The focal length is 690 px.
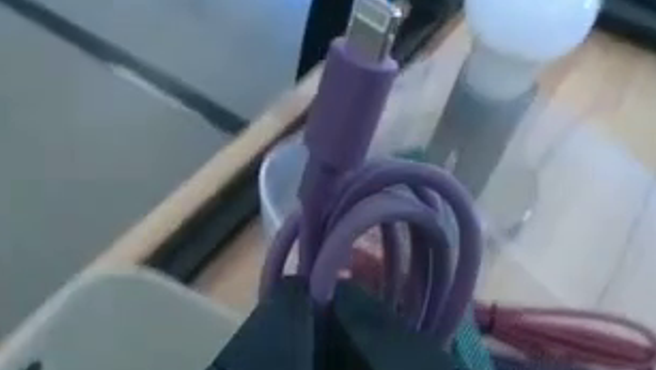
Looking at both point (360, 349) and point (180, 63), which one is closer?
point (360, 349)

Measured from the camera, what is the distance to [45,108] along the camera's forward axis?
1615 millimetres

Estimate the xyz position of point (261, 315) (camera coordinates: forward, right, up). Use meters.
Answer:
(0.091, -0.009, -0.017)

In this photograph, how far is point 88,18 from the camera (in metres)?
1.90

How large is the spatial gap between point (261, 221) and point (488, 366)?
0.13 meters

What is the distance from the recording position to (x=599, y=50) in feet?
1.82

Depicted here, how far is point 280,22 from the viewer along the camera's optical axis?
2038mm

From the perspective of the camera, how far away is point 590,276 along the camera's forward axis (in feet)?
1.27

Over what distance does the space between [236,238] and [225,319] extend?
118mm

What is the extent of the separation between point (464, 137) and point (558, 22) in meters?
0.08

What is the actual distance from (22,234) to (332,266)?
4.557 ft

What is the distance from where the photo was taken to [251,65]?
1.87m

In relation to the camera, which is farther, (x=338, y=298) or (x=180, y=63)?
(x=180, y=63)

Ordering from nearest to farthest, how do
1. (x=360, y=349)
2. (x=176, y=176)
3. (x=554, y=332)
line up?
(x=360, y=349) < (x=554, y=332) < (x=176, y=176)

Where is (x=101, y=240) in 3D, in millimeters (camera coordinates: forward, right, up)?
(1367, -462, -113)

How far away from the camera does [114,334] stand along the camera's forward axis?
245 millimetres

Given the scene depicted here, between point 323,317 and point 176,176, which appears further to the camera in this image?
point 176,176

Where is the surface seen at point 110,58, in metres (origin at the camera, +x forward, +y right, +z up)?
(1.795, -0.581, 0.335)

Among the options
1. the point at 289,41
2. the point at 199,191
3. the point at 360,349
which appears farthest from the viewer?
the point at 289,41

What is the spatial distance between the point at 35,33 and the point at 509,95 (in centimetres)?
174.6

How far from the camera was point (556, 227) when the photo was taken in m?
0.41

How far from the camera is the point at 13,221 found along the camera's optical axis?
1362 millimetres
